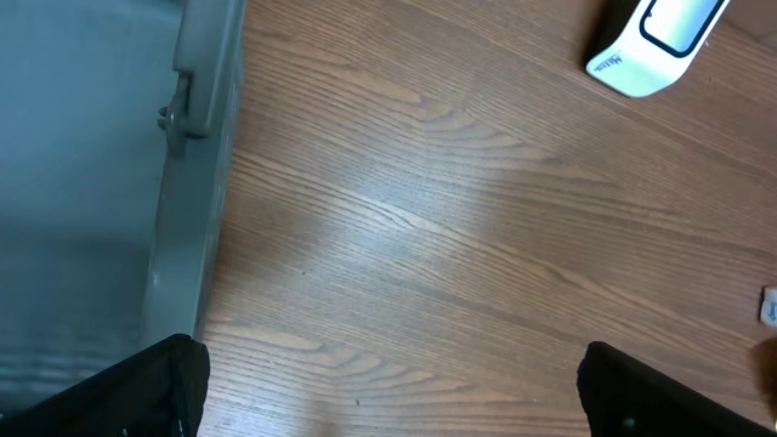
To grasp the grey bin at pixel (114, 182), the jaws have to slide left.
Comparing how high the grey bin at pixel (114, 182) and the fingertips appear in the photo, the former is higher.
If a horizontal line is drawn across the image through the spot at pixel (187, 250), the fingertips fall below it.
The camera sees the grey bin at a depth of 14.1 inches.
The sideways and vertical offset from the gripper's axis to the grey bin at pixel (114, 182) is 10.0 inches left and 2.2 inches down.
